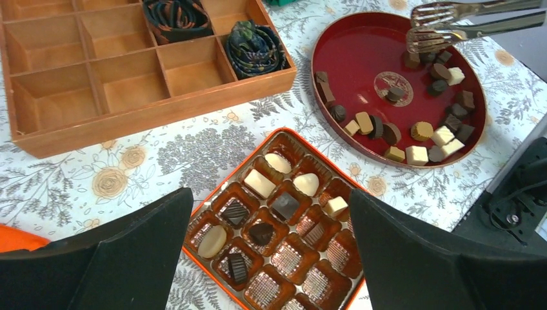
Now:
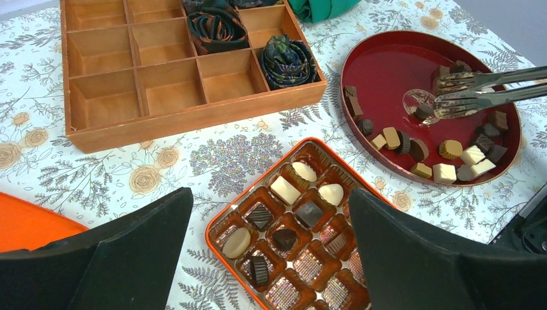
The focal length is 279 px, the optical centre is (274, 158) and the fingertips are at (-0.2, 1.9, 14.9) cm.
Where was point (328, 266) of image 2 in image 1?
[306, 257]
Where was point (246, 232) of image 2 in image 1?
[222, 230]
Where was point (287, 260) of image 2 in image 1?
[264, 256]
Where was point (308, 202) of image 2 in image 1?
[283, 194]
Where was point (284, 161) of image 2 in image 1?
[257, 153]
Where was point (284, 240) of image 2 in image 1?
[261, 235]
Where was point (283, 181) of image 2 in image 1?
[257, 175]
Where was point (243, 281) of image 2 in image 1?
[220, 281]
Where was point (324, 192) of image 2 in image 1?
[299, 183]
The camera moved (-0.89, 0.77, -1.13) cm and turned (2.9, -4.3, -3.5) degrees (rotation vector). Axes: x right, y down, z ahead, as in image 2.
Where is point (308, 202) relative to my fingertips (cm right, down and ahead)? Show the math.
Match in image 1: (283, 194)
Lens distortion: small
Corrected for the turn = (283, 194) rotated by (-2.9, 4.3, 3.5) degrees = (302, 210)
Disparity in y = 210 - 202 = 8 px, too small to triangulate
Depth ~ 35.1 cm
Right of the camera = (x - centre x) * depth / focal length = (308 - 274) * 35.1 / 279 = 4.3 cm
Down from the camera = (y - centre y) * depth / focal length = (202 - 158) * 35.1 / 279 = 5.5 cm
Offset = (right, down, depth) - fingertips = (4.3, 5.5, 35.1) - (-0.2, 1.9, 14.9) = (4.5, 3.6, 20.2) cm
Would closing now pinch that exact spot? no
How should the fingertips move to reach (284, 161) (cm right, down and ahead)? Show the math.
Match in image 1: (257, 153)
Lens distortion: small
Corrected for the turn = (257, 153) rotated by (-2.9, 4.3, 3.5) degrees = (278, 167)
Disparity in x = 278 - 284 = -6 px, too small to triangulate
Depth ~ 33.9 cm
Right of the camera = (x - centre x) * depth / focal length = (284 - 274) * 33.9 / 279 = 1.2 cm
Down from the camera = (y - centre y) * depth / focal length = (161 - 158) * 33.9 / 279 = 0.4 cm
Offset = (right, down, depth) - fingertips = (1.2, 0.4, 33.9) - (-0.2, 1.9, 14.9) = (1.4, -1.5, 19.0) cm
Would closing now pinch that exact spot? no
